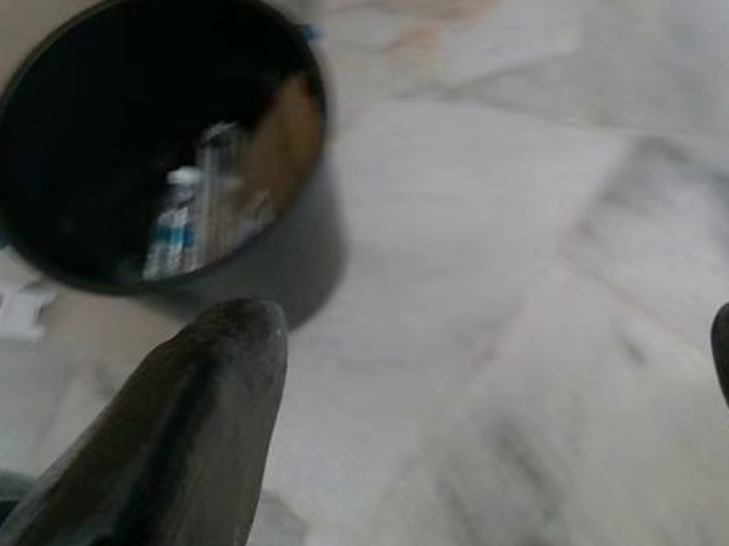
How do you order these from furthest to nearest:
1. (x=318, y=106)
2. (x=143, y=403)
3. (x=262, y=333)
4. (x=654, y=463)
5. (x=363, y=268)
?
(x=363, y=268) → (x=654, y=463) → (x=318, y=106) → (x=262, y=333) → (x=143, y=403)

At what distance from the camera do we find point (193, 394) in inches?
2.73

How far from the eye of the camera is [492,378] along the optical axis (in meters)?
0.680

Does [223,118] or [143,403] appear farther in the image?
[223,118]

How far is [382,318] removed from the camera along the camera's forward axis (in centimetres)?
72.2

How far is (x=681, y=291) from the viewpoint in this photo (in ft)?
2.233

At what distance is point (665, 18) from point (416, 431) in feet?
2.031

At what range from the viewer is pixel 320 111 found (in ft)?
1.656

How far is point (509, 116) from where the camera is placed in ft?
2.637

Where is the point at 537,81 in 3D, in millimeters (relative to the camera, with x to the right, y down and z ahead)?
(221, -244, 815)

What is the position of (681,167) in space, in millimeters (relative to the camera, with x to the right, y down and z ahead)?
(375, -124, 743)

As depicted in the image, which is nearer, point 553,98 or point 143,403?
point 143,403

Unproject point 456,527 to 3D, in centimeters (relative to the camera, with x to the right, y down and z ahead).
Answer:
(9.2, 25.2, 63.5)

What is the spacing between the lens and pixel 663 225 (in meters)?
0.713

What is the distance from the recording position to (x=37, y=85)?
577 millimetres

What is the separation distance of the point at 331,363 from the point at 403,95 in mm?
358

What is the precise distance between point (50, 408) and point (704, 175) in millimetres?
798

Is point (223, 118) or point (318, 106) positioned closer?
point (318, 106)

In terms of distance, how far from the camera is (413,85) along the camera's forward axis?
2.738 feet

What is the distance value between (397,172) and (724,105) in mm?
414

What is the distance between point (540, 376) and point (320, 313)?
0.249 metres

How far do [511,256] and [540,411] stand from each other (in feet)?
0.579

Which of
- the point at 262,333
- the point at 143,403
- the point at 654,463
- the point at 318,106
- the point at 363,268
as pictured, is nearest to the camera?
the point at 143,403
